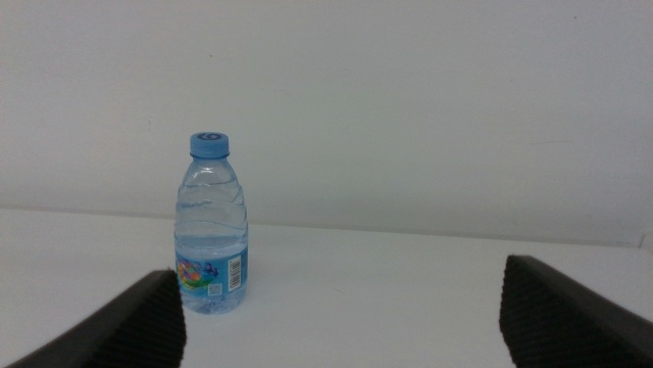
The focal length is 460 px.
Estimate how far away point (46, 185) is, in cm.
66.3
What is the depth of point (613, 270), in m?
0.589
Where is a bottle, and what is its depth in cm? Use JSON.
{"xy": [211, 213], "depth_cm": 41.3}
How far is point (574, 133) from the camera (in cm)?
63.9
